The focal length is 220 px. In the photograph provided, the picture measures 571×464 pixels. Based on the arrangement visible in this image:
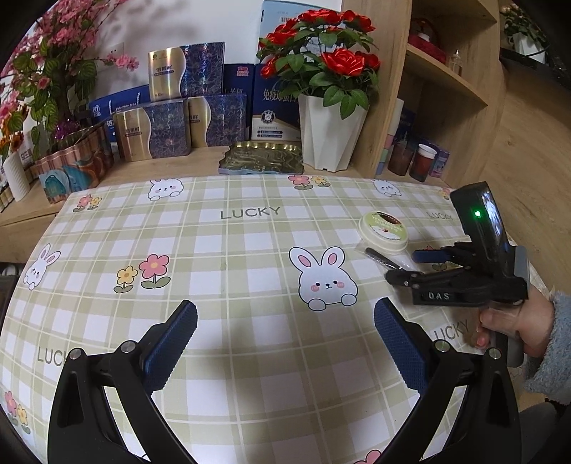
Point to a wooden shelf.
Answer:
(446, 81)

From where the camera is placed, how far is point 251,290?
0.23 m

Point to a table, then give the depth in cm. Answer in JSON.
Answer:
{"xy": [249, 250], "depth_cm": 27.4}

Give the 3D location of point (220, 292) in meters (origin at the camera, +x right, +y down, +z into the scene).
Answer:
(-0.068, 0.059, 0.223)

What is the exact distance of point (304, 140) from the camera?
1.676ft

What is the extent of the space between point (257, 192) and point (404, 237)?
0.835 ft

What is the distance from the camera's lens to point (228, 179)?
0.40 meters

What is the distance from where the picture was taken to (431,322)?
0.21m

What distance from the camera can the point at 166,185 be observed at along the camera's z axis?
0.37 m

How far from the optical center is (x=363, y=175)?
542mm

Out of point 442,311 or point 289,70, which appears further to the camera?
point 289,70

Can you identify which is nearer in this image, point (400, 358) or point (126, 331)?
point (400, 358)

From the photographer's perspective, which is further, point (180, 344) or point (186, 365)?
point (186, 365)

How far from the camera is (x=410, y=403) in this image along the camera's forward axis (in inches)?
5.51

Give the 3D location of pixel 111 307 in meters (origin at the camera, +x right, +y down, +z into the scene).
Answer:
(-0.195, 0.079, 0.181)

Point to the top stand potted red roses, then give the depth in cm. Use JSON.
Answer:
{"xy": [321, 64], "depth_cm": 30.5}

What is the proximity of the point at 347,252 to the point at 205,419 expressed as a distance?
0.840ft

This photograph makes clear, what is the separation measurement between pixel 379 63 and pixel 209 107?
1.526ft

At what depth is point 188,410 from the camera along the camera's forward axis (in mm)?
127

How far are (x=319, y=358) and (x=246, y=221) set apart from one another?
21.0cm
